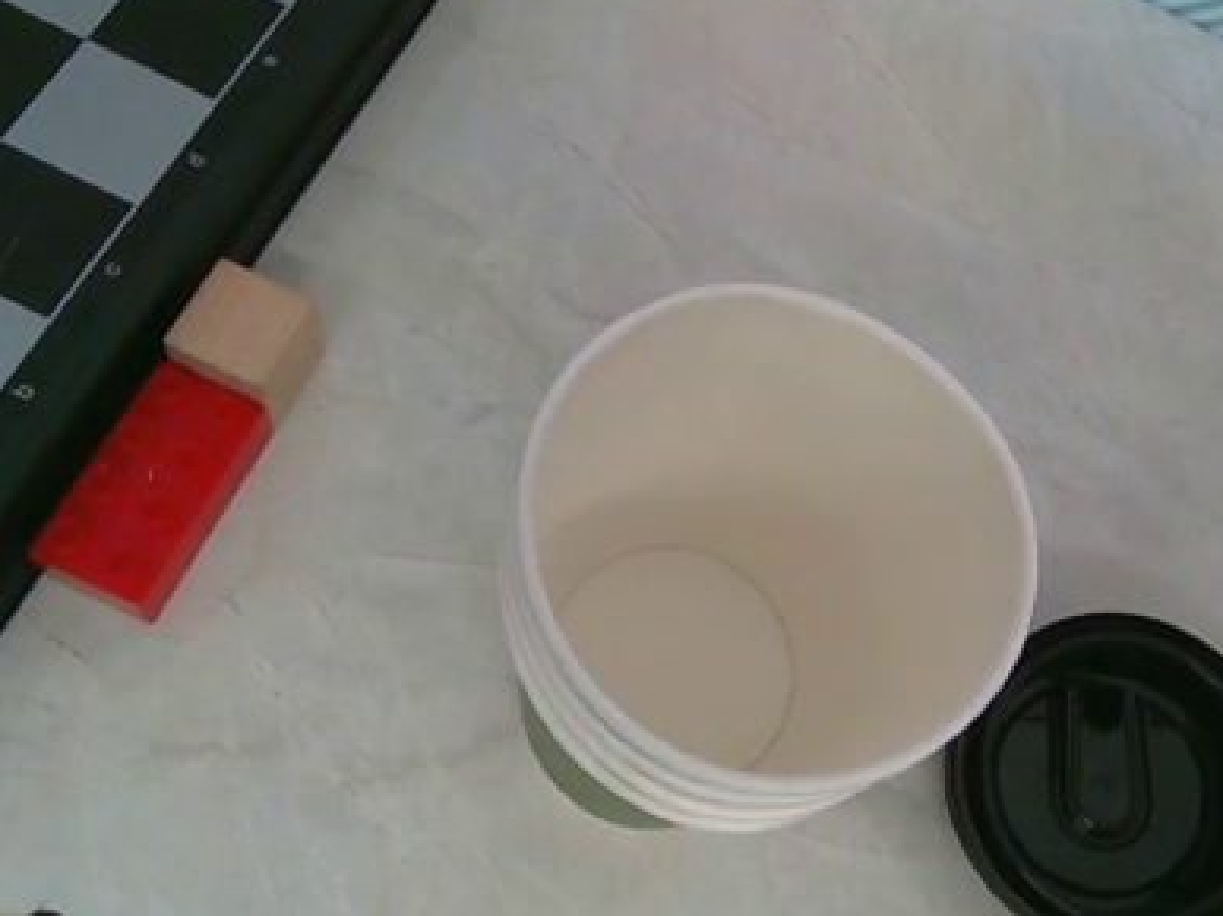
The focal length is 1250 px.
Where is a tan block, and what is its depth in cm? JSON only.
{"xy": [244, 333], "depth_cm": 33.3}
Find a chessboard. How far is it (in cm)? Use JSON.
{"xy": [48, 17], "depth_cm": 34.4}
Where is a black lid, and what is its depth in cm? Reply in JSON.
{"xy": [1117, 791], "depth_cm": 34.7}
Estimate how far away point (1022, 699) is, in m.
0.349
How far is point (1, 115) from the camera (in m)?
0.330
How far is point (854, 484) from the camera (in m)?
0.252
